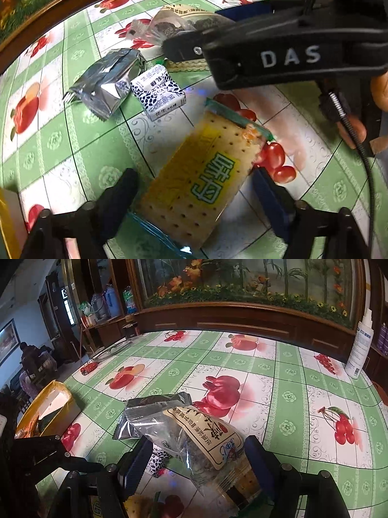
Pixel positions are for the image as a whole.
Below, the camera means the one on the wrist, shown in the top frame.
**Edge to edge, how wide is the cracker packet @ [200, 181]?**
1.9 inches

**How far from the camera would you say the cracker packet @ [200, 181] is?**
4.2 inches

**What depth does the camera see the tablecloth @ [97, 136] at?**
5.3 inches

